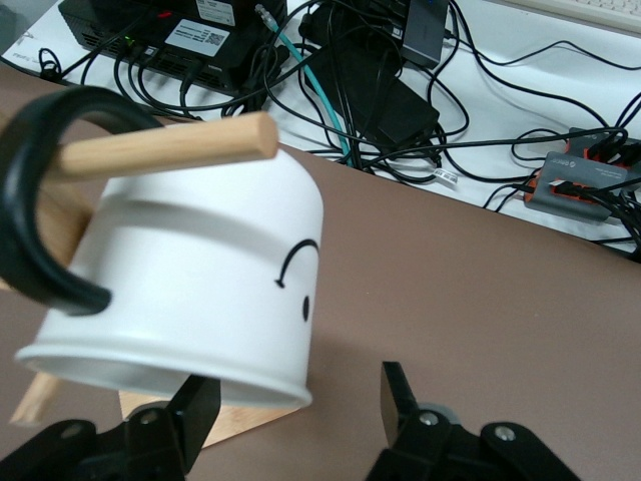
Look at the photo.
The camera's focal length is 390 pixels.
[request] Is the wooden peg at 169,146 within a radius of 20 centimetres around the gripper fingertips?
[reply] Yes
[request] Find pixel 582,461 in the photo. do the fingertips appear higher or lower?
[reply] Higher.
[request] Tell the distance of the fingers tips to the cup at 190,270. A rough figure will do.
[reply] About 3 inches.
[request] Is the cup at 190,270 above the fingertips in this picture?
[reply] Yes.
